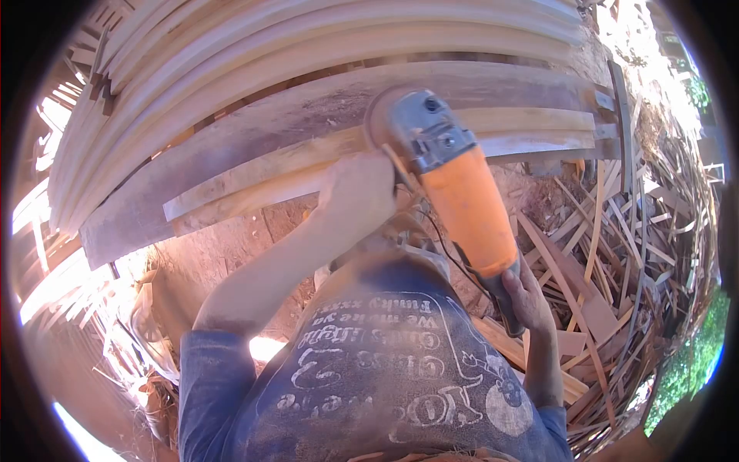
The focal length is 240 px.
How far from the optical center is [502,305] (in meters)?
0.310

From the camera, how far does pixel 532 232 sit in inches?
51.07

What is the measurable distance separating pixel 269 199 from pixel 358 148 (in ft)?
0.584

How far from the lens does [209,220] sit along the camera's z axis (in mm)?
399

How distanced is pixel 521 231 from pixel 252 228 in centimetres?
169.4

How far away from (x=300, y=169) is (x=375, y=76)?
225mm

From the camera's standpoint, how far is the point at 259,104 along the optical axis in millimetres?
370

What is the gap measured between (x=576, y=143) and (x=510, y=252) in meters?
0.375

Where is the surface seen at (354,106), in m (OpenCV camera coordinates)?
(-0.041, -0.242, 0.387)

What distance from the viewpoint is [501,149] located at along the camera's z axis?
37.3 cm

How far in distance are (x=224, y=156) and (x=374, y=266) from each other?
1.233ft

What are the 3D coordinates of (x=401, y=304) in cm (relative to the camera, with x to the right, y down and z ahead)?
(3.0, 7.9, 27.4)

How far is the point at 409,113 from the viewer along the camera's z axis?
0.254 meters

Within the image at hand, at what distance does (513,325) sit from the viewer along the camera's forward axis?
1.105ft

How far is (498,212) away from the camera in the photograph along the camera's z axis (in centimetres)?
26.5

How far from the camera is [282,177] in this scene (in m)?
0.373

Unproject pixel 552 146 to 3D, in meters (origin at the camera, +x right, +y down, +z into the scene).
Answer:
(0.376, -0.195, 0.372)
